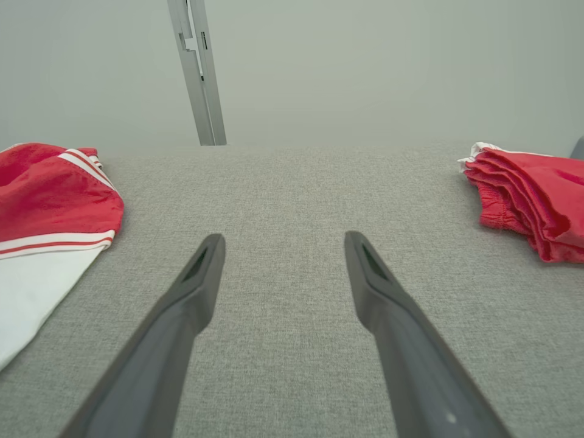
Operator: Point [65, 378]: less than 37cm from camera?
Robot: yes
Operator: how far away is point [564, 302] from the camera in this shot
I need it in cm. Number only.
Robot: 21.0
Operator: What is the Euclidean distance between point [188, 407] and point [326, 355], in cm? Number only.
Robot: 8.4
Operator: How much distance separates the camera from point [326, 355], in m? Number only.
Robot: 0.183
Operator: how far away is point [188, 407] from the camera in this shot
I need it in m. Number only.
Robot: 0.161
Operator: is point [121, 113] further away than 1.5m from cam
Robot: no
